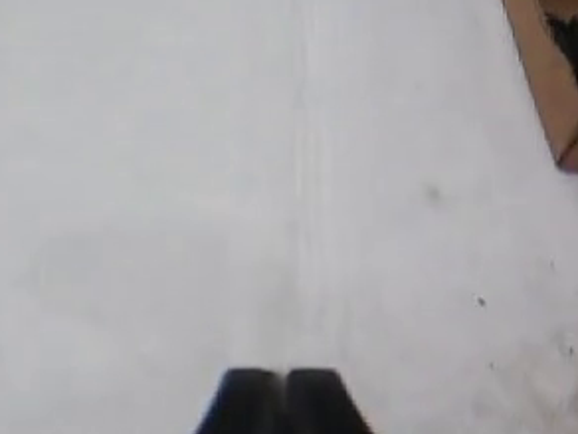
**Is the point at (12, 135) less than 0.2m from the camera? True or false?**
false

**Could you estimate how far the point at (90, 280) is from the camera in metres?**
0.348m

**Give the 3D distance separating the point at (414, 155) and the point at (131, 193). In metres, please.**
0.127m

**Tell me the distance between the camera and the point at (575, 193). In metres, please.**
0.434m

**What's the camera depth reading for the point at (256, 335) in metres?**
0.348m

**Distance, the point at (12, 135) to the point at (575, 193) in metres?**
0.241m

